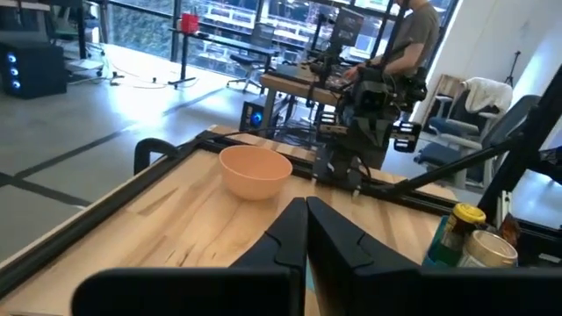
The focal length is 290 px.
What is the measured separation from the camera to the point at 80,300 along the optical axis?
35 mm

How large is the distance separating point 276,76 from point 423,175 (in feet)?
5.21

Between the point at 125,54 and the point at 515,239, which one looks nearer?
the point at 515,239

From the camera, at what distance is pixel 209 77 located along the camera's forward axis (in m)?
4.83

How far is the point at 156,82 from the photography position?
430.7 centimetres

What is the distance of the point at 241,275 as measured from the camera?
0.04 m

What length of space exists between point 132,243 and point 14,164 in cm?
220.1

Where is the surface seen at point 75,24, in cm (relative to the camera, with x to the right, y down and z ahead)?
(-304.1, -201.4, 413.2)

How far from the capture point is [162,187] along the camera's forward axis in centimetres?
55.9

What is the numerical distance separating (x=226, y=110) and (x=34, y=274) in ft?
11.96

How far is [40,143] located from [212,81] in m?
2.99

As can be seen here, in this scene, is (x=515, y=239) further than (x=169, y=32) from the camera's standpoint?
No

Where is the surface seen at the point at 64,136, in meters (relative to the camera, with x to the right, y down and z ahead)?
(-1.855, -0.209, 2.391)

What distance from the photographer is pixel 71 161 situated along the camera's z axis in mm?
2089

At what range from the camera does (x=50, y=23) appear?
319.8 cm

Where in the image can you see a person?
[413, 35]

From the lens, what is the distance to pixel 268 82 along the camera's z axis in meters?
2.01

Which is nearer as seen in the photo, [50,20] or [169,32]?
[50,20]
